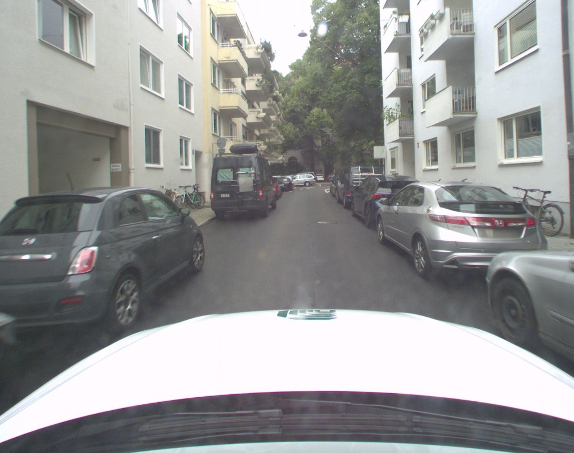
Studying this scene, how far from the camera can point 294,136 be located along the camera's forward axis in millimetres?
55401

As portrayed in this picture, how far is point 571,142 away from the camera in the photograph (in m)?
7.14

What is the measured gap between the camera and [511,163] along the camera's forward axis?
947 centimetres

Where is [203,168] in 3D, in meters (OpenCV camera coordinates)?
(-4.47, -3.07, 19.17)

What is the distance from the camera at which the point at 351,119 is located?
3136 centimetres

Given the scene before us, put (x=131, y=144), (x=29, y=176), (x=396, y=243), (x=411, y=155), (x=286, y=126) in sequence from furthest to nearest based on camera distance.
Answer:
1. (x=286, y=126)
2. (x=411, y=155)
3. (x=131, y=144)
4. (x=29, y=176)
5. (x=396, y=243)

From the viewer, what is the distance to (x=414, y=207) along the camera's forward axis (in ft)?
19.7

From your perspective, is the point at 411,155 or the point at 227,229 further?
the point at 411,155

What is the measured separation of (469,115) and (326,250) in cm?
772

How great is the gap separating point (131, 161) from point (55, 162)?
222cm

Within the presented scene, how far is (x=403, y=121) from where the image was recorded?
58.5ft

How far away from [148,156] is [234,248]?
23.7 feet

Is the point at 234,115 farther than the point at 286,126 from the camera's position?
No

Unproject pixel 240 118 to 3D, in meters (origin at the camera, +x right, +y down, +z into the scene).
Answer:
(-3.26, -7.57, 24.61)

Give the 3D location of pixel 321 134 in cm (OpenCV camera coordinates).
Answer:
(552, -1461, 5593)

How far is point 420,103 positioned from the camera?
1653 centimetres

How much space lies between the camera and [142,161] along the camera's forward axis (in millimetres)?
12475

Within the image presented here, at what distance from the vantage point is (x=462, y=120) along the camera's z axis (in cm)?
1208

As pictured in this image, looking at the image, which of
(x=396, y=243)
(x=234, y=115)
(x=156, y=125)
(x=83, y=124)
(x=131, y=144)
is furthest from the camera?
(x=234, y=115)

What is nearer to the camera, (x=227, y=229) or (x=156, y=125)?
(x=227, y=229)

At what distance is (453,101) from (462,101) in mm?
2714

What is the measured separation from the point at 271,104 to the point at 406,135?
22801 mm

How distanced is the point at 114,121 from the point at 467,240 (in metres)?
10.0
